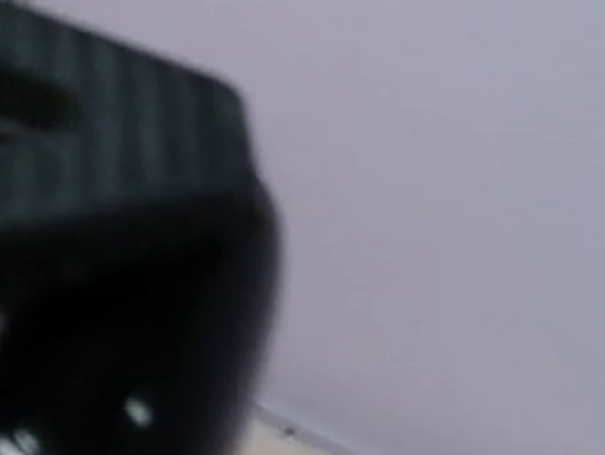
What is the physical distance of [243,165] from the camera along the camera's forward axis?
99mm

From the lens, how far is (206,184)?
9.6 centimetres

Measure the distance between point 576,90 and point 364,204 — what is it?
15.3 cm

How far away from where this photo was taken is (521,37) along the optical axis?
61.4cm

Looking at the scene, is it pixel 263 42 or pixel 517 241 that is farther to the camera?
pixel 263 42

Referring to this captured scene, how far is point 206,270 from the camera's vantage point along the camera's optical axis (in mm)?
96

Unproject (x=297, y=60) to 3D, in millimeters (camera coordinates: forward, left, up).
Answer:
(700, 2, 100)

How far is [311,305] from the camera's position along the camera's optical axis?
0.741 meters

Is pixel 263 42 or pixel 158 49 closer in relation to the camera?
pixel 263 42

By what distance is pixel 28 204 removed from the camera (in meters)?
0.086

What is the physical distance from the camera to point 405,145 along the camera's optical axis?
2.204ft

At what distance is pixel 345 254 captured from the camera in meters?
0.715

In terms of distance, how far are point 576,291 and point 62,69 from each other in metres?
0.560

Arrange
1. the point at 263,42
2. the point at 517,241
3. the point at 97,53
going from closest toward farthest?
the point at 97,53 < the point at 517,241 < the point at 263,42

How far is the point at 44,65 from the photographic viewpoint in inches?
3.84

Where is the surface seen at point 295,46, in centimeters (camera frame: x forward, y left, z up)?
(69.9, 0.4, 10.8)

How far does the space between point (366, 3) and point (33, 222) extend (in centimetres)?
59.4

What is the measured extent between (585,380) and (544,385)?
0.085ft

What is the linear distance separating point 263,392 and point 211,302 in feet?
2.283

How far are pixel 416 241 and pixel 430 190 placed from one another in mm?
33

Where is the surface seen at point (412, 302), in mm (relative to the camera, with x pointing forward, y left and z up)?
(695, -65, -44)

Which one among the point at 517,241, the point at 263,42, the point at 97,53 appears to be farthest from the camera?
the point at 263,42
